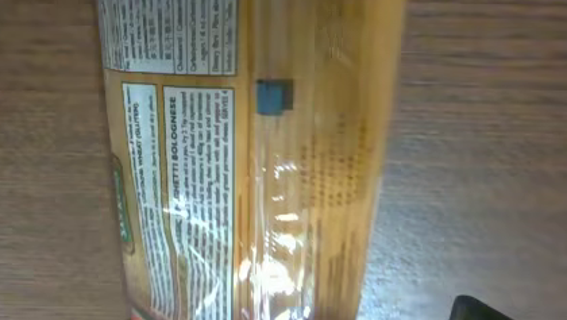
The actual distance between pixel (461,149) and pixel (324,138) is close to 0.065 m.
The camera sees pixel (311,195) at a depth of 0.118 m.
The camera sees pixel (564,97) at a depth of 0.156 m.
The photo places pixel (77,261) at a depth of 0.159 m.
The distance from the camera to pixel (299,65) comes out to 0.108 m.
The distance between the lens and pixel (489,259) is 0.174 m.
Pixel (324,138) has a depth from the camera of 0.116 m.
